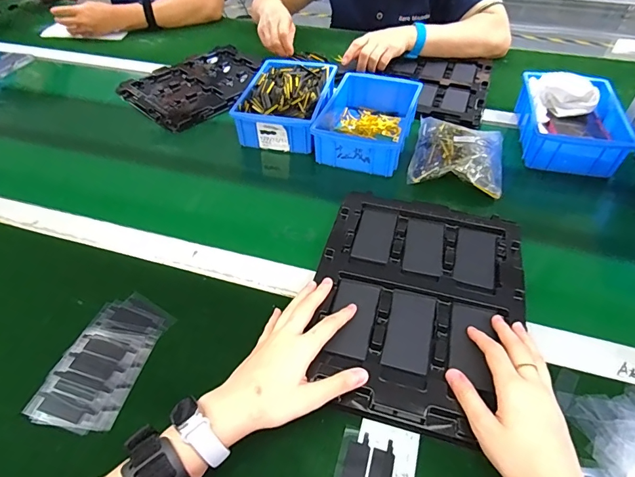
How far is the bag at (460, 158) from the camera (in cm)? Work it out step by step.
Edge pixels: (408, 164), (502, 181)
True size: about 14.5 cm
Size in the image = sqrt((502 - 408)^2 + (181 - 164)^2) = 96 px
Focal length: about 400 px
Depth = focal length * true size / size in the image = 400 * 14.5 / 96 = 60.4 cm
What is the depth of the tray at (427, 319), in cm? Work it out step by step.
Edge pixels: (443, 206), (386, 423)
True size: about 24.4 cm
Size in the image = sqrt((443 - 386)^2 + (423 - 206)^2) = 224 px
Depth = focal length * true size / size in the image = 400 * 24.4 / 224 = 43.6 cm
